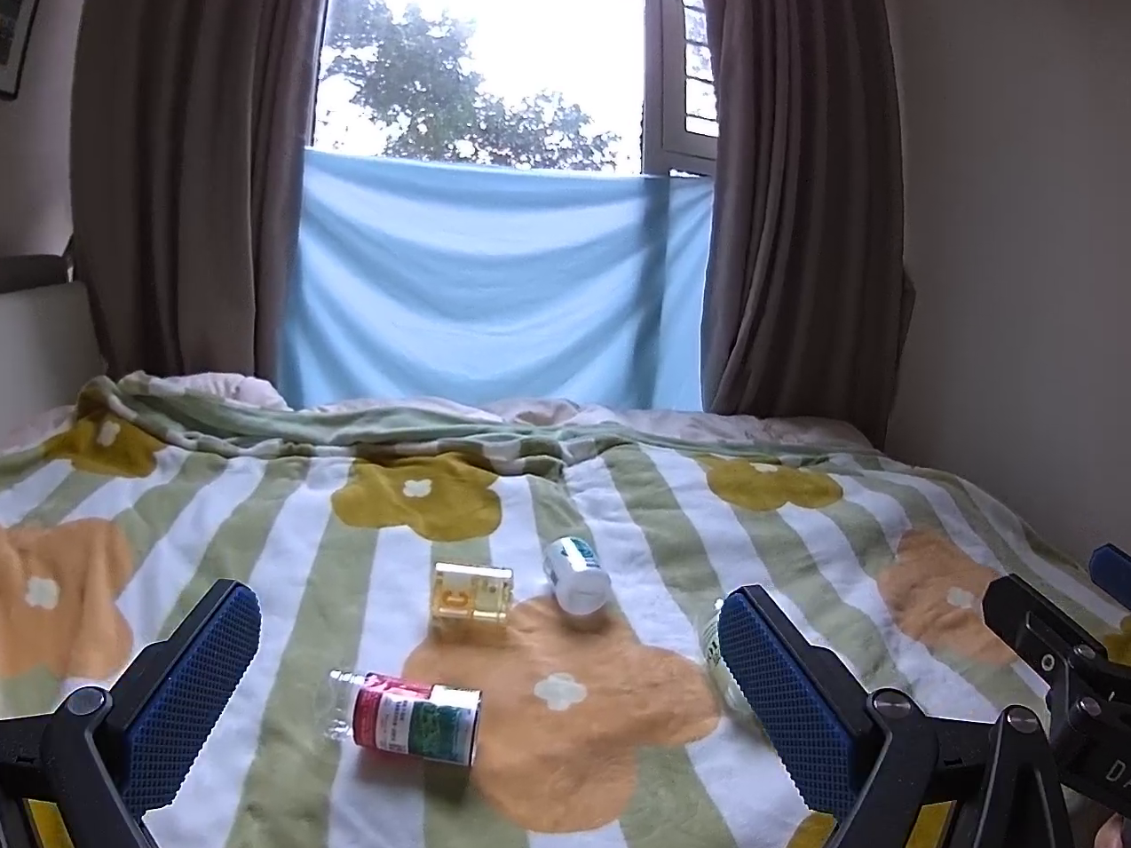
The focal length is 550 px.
**Does `assert z(the white bottle at pixel <575, 574>) <= z(the red-labelled bottle at pixel <415, 716>)` pass, with z the distance along the camera's optical axis? Answer in JSON.**
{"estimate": "no"}

**If pixel rows were numbered from the bottom of the photo upward, which of the red-labelled bottle at pixel <415, 716> or the white bottle at pixel <575, 574> would sit on a lower-numbered row? Answer in JSON.**
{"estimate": "the red-labelled bottle"}

**Were the photo printed and hung upside down on a wall, which of the white bottle at pixel <575, 574> or the red-labelled bottle at pixel <415, 716> would be seen nearer the floor? Answer in JSON.**
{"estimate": "the white bottle"}

**First claim: the white bottle at pixel <575, 574> is not nearer the camera than the red-labelled bottle at pixel <415, 716>. Second claim: the red-labelled bottle at pixel <415, 716> is not nearer the camera than the white bottle at pixel <575, 574>. Which is mistaken, the first claim or the second claim? Answer in JSON.**
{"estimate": "the second claim"}

